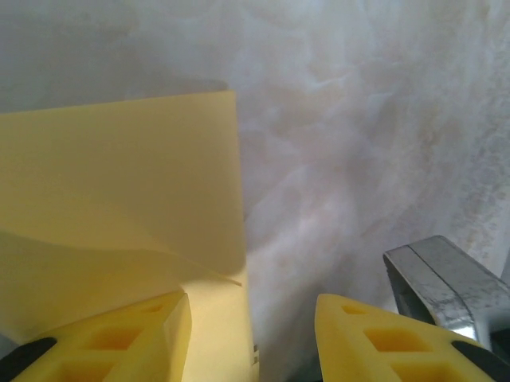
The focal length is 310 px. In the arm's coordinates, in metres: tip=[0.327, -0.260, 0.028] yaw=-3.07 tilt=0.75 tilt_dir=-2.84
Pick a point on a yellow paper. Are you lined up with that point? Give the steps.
Yellow paper: pixel (121, 206)
Going straight down, the gripper lands at: (224, 288)
Error right in the picture: about -0.031 m
Error up in the picture: about 0.035 m
Picture right, in the arm's axes = (cos(yaw), sin(yaw)) = (cos(-3.07), sin(-3.07)) = (-0.997, -0.072)
Picture up, in the arm's axes = (-sin(yaw), cos(yaw)) = (0.072, -0.997)
Move = error right * picture right + error up * picture up = -0.031 * (-0.997, -0.072) + 0.035 * (0.072, -0.997) = (0.033, -0.033) m
Target = tip + move = (0.327, -0.260) + (0.033, -0.033) = (0.360, -0.293) m
Distance to move = sqrt(0.033^2 + (-0.033)^2) = 0.047 m
Lined up (within 0.02 m)? 0.047 >= 0.02, so no
